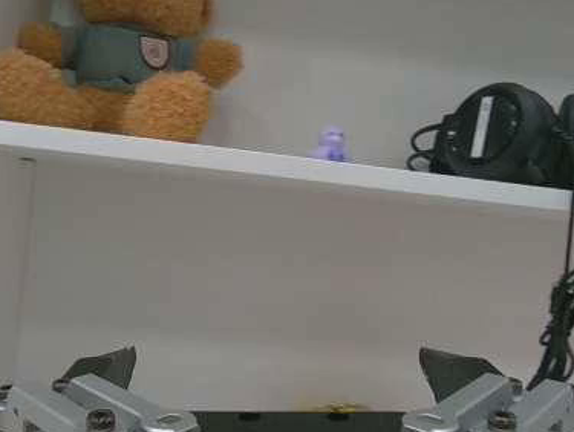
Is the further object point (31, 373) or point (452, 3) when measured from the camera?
point (452, 3)

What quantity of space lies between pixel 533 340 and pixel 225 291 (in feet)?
1.326

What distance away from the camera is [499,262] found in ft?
2.562

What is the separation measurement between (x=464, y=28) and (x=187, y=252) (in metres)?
0.443

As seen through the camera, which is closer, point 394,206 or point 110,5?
point 110,5

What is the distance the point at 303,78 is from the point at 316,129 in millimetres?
63

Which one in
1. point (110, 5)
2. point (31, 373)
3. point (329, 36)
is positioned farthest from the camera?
point (329, 36)

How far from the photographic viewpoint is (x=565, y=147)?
1.819ft

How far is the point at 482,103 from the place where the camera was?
0.578m

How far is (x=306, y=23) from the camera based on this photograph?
0.730 meters

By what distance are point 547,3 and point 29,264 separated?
0.718m

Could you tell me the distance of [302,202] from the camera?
734 millimetres

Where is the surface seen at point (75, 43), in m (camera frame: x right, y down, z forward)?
(-0.216, -0.176, 0.601)

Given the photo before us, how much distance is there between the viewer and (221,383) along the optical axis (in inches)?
28.49

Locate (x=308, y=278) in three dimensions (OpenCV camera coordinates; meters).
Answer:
(0.025, 0.076, 0.738)

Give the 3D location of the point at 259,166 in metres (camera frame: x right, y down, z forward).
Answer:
(-0.023, -0.040, 0.482)

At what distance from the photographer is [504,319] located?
30.88 inches

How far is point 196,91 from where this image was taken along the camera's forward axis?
1.672 feet

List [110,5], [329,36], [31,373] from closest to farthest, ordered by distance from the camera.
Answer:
[110,5]
[31,373]
[329,36]

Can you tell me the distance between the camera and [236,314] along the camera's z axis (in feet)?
2.377

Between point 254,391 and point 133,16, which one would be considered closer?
point 133,16

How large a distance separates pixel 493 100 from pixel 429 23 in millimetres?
226

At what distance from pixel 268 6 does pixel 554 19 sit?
1.215ft
